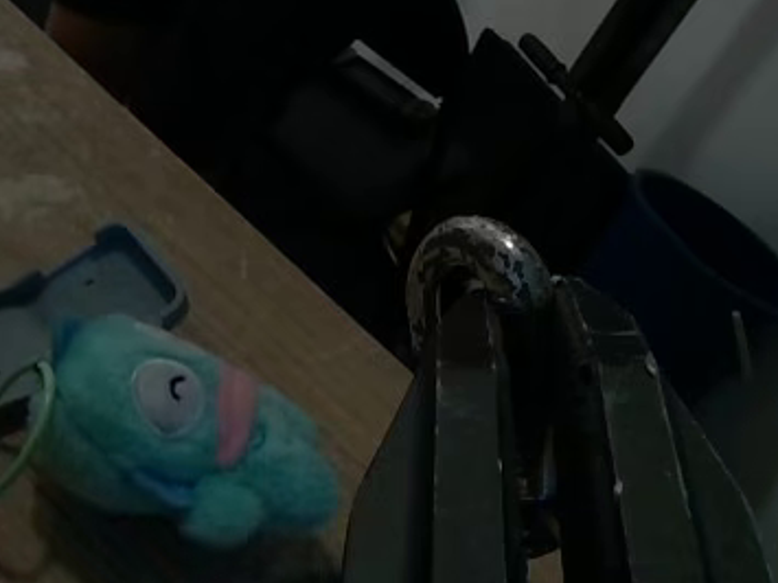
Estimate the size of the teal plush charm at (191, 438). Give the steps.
Real size ~ 8.9 cm
Edge pixels: (57, 393), (337, 489)
Size in the image = sqrt((337 - 57)**2 + (489 - 393)**2) = 296 px
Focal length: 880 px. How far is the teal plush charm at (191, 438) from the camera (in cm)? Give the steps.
Distance = focal length * real size / size in the image = 880 * 8.9 / 296 = 26.5 cm
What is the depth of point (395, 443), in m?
0.079
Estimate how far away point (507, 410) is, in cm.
8.0
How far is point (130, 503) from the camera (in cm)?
24.7
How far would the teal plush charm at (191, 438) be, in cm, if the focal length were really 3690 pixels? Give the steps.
Distance = focal length * real size / size in the image = 3690 * 8.9 / 296 = 110.9 cm
